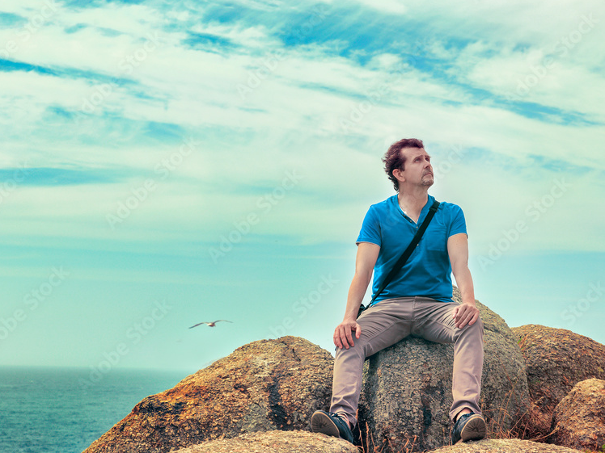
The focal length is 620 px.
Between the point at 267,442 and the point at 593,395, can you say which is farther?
the point at 593,395

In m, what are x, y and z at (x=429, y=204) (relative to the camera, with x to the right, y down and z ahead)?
(1.67, -0.28, 7.99)

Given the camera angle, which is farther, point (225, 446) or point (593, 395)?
point (593, 395)

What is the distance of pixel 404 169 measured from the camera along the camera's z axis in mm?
7982

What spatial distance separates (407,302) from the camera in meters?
7.64

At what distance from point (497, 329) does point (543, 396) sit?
1.54 metres

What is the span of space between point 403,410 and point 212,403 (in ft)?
7.91

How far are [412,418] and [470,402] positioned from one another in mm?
726

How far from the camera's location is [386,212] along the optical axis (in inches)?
311

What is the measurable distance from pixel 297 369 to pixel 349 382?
1.08 metres

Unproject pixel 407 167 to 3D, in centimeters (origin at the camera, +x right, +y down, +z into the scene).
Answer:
(136, -77, 794)

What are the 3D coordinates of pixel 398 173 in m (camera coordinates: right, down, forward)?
(1.27, -0.70, 8.06)

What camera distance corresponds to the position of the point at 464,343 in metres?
7.13

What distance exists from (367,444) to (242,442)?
1608mm

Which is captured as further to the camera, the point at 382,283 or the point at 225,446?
the point at 382,283

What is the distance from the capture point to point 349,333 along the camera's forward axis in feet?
24.1

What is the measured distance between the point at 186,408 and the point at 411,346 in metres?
2.93

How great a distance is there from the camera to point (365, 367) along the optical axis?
7.90 m

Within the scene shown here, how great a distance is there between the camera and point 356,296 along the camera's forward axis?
7.55m

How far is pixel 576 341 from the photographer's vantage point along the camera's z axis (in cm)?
949

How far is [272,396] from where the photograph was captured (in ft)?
25.8
